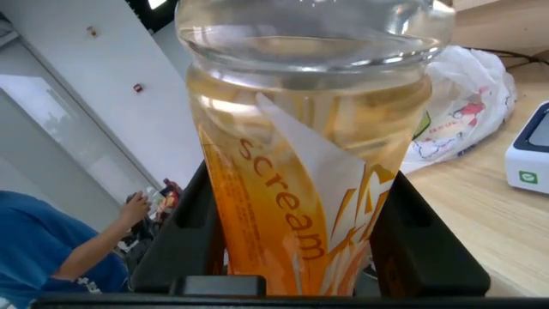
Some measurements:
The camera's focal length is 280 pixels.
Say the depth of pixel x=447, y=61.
22.6 in
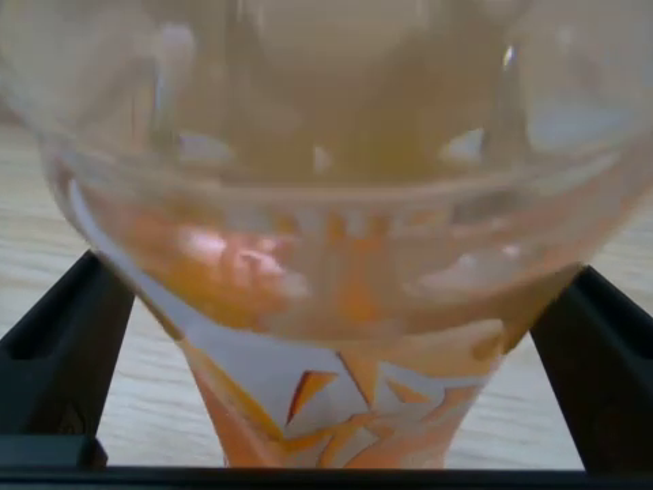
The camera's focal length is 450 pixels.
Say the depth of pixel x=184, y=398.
6.9 in
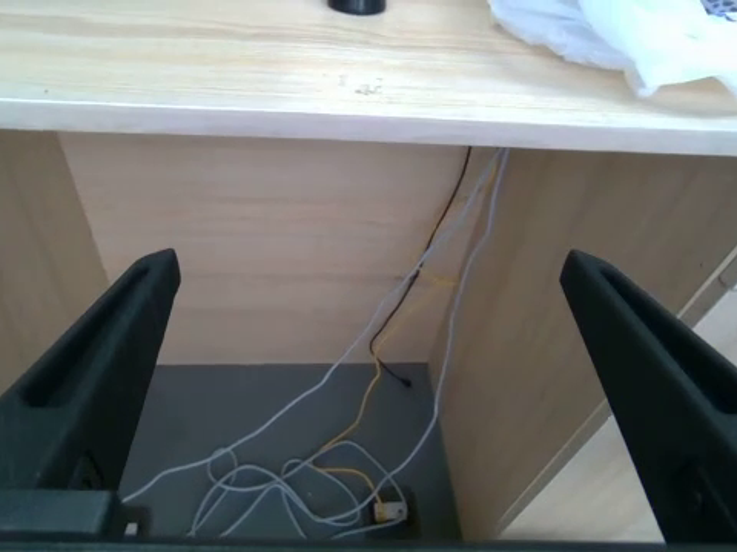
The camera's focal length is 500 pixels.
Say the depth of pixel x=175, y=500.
40.9 in
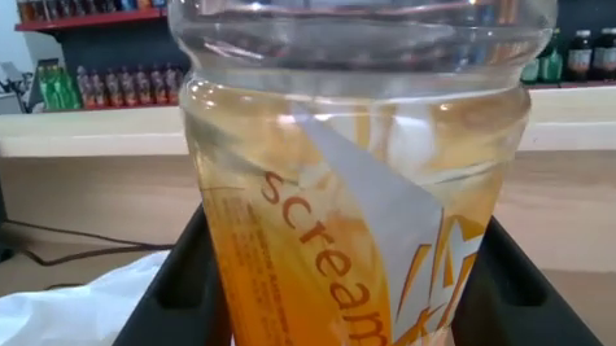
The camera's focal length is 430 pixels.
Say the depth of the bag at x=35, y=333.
6.9 in
